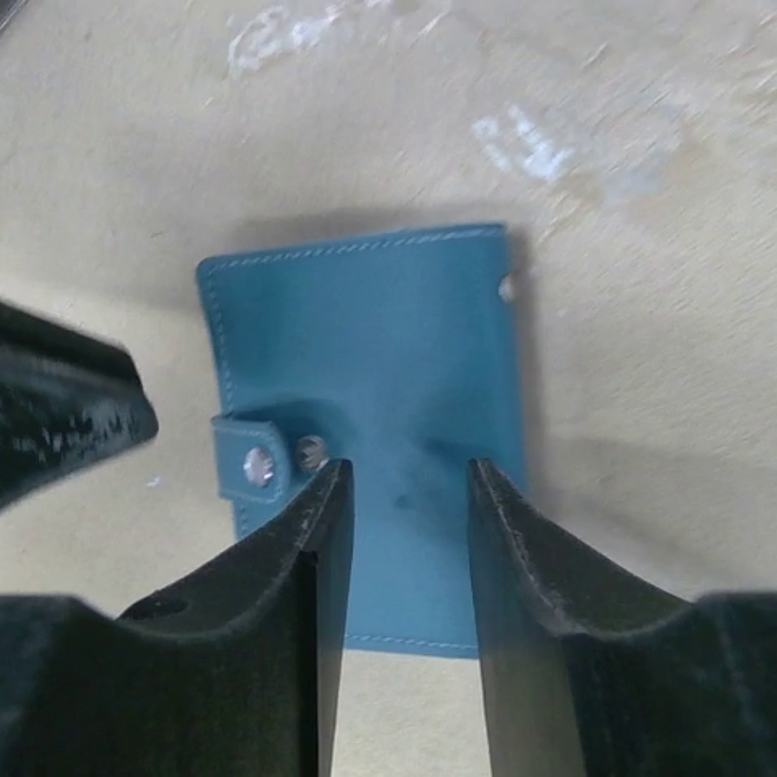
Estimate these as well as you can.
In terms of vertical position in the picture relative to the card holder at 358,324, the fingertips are further down.
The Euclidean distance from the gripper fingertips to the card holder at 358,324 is 4.5 cm.
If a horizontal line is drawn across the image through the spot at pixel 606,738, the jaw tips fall above it.
